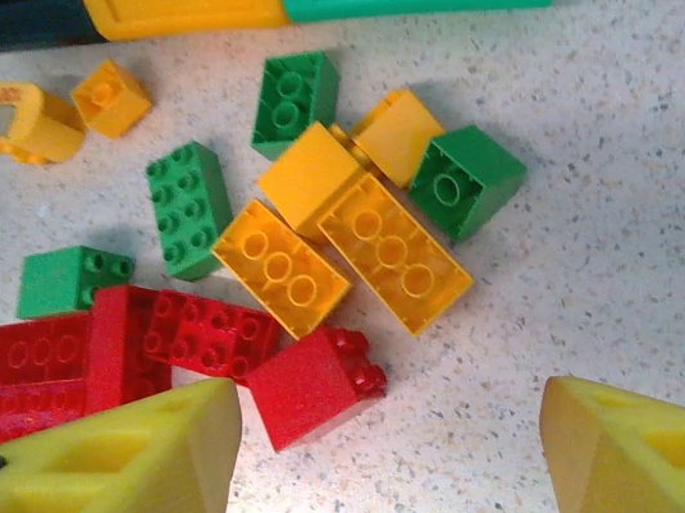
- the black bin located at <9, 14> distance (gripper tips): 34 centimetres.
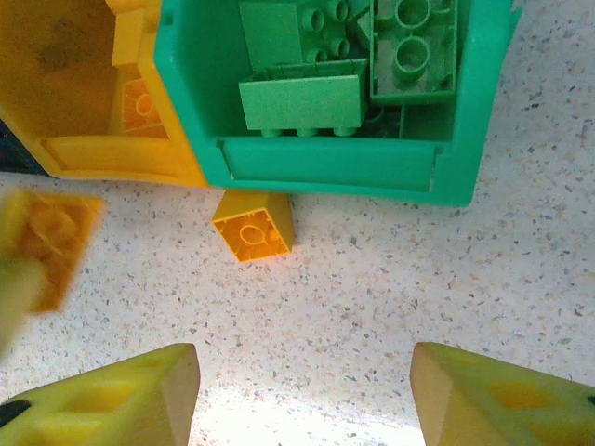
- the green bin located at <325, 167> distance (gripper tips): 9 centimetres.
